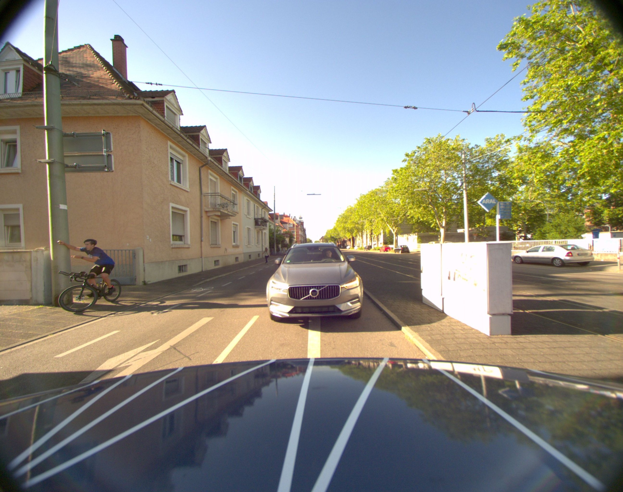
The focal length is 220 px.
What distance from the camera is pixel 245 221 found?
23.1m

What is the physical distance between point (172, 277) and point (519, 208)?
56.7 meters

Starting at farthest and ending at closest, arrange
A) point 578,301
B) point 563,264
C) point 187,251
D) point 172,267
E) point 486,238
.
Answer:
point 486,238 → point 563,264 → point 187,251 → point 172,267 → point 578,301

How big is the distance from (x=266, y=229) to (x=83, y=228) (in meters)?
20.5

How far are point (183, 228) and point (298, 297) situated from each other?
11385 mm

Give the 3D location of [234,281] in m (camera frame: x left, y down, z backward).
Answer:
(4.05, 1.70, -11.41)

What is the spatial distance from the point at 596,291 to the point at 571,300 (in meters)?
1.88

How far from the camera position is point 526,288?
7.04 m

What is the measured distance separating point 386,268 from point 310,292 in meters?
11.2

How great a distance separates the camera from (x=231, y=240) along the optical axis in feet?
62.8

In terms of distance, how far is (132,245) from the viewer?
927 cm

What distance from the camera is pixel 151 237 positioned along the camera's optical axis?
32.1ft

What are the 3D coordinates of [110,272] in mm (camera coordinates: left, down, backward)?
(5944, 692, -6441)

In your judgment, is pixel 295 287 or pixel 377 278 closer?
pixel 295 287

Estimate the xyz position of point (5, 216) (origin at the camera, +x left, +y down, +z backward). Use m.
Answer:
(13.25, -1.38, -9.43)

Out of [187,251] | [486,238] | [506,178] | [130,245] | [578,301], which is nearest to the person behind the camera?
[578,301]

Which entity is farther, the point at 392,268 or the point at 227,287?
the point at 392,268

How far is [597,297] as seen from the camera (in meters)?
5.86

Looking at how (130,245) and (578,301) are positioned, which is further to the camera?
(130,245)

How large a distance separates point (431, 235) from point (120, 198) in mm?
46765

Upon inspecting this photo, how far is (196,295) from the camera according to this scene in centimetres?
820

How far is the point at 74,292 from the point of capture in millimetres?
5560

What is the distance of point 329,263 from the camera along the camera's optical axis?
6.01 metres
